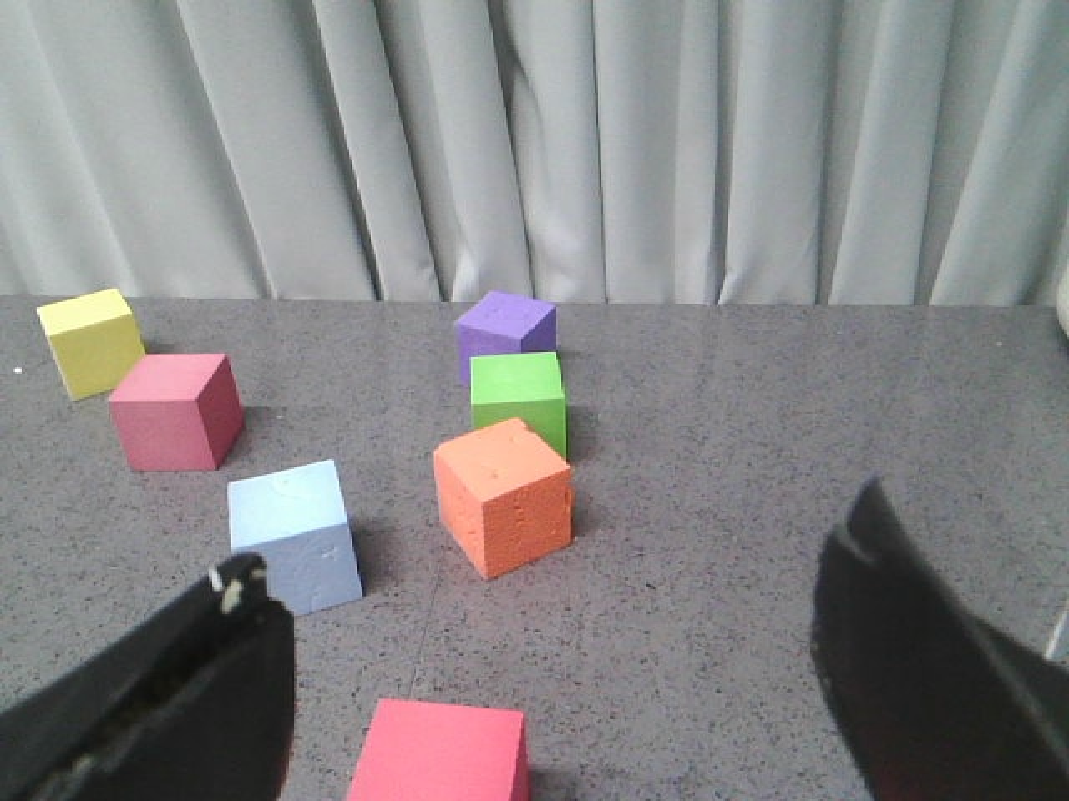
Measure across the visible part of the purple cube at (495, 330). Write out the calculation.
Actual size ≈ 8.0 cm
Edge pixels: (458, 346), (553, 307)
Apparent size = √((553 - 458)² + (346 - 307)²) = 103 px
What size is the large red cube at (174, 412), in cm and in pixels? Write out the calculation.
Actual size ≈ 8.9 cm
Edge pixels: (111, 412), (243, 412)
Apparent size = 243 - 111 = 132 px
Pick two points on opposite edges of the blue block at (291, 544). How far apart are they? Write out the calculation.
Actual size ≈ 8.1 cm
Edge pixels: (275, 473), (307, 613)
Apparent size = √((307 - 275)² + (613 - 473)²) = 144 px
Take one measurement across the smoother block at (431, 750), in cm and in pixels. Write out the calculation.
Actual size ≈ 6.4 cm
Edge pixels: (363, 750), (525, 750)
Apparent size = 525 - 363 = 162 px
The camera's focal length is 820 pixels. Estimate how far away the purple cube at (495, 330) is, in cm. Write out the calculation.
Distance from the camera = focal length · actual size / apparent size = 820 · 8.0 / 103 = 63.7 cm
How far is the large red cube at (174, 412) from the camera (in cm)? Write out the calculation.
Distance from the camera = focal length · actual size / apparent size = 820 · 8.9 / 132 = 55.3 cm
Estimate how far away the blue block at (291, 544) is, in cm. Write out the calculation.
Distance from the camera = focal length · actual size / apparent size = 820 · 8.1 / 144 = 46.1 cm
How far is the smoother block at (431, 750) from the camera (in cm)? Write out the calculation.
Distance from the camera = focal length · actual size / apparent size = 820 · 6.4 / 162 = 32.4 cm
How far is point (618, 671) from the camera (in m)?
0.42
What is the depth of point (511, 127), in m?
0.71
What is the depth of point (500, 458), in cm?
48.0
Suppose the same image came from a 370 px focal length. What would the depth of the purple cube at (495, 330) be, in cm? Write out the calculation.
Distance from the camera = focal length · actual size / apparent size = 370 · 8.0 / 103 = 28.7 cm
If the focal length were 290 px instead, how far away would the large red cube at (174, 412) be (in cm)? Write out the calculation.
Distance from the camera = focal length · actual size / apparent size = 290 · 8.9 / 132 = 19.6 cm
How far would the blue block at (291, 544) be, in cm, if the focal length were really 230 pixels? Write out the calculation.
Distance from the camera = focal length · actual size / apparent size = 230 · 8.1 / 144 = 12.9 cm
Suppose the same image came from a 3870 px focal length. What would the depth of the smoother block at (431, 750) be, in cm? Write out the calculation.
Distance from the camera = focal length · actual size / apparent size = 3870 · 6.4 / 162 = 152.9 cm
